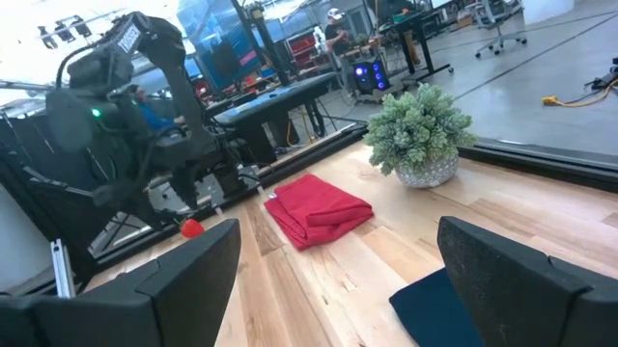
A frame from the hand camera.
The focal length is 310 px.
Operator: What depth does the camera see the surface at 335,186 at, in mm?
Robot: 614mm
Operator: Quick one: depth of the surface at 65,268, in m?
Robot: 0.619m
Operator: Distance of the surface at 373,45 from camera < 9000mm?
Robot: yes
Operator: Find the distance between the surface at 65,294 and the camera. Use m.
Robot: 0.592m
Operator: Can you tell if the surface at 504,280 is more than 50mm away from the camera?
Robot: yes
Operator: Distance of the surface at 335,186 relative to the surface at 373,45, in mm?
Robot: 3972mm
